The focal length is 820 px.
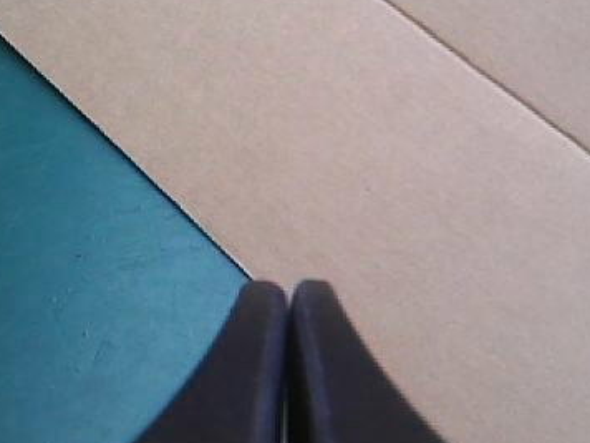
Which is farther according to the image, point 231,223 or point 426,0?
point 426,0

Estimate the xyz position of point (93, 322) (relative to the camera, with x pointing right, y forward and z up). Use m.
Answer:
(-0.060, 0.249, -0.030)

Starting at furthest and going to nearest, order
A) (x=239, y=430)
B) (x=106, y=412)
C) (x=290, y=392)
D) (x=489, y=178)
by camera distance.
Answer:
(x=489, y=178), (x=106, y=412), (x=290, y=392), (x=239, y=430)

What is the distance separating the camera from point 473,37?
12.03 inches

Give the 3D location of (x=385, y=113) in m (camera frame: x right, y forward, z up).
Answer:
(0.032, 0.288, 0.038)

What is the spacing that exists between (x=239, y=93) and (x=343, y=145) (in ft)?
0.136

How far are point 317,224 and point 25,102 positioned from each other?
109 mm

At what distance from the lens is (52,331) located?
24.7 centimetres

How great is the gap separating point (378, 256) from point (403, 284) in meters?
0.012

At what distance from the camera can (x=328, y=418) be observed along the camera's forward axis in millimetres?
85

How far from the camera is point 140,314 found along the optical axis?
0.825 ft

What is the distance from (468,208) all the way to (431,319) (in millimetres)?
41

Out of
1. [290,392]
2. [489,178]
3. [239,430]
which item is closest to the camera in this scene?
[239,430]

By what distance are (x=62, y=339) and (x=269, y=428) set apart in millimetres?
177

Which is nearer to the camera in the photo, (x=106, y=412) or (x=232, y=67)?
(x=106, y=412)

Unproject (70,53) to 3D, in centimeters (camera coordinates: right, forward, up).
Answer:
(-8.1, 28.8, 6.0)

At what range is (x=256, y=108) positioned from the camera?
11.22 inches

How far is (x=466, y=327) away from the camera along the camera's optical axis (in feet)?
0.850

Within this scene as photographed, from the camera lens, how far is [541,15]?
0.312 meters

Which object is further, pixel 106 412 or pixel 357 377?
pixel 106 412

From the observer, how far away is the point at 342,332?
4.07 inches

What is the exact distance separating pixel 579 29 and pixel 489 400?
149 millimetres

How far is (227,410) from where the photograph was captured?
0.086 m
